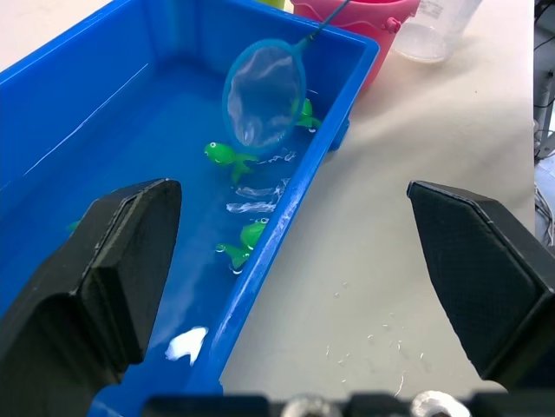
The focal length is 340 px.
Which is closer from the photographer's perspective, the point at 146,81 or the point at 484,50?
the point at 146,81

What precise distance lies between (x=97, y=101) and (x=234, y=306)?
0.666 ft

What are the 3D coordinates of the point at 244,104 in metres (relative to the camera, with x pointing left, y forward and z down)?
(0.021, 0.231, -0.069)

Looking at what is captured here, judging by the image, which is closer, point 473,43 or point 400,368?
point 400,368

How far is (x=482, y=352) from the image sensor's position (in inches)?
2.71

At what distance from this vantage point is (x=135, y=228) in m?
0.064

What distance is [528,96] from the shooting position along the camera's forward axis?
0.362 m

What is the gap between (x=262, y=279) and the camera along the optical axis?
0.149 metres

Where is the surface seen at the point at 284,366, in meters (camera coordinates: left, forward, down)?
(-0.005, 0.198, 0.093)

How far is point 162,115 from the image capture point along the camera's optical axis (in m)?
0.273

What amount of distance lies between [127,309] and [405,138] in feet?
0.997

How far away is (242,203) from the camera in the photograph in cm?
23.5

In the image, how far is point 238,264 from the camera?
21.3 centimetres

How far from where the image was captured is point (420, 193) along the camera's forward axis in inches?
3.66

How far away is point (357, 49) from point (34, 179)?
9.57 inches

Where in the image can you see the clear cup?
(429,25)

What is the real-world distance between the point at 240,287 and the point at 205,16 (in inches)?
9.00
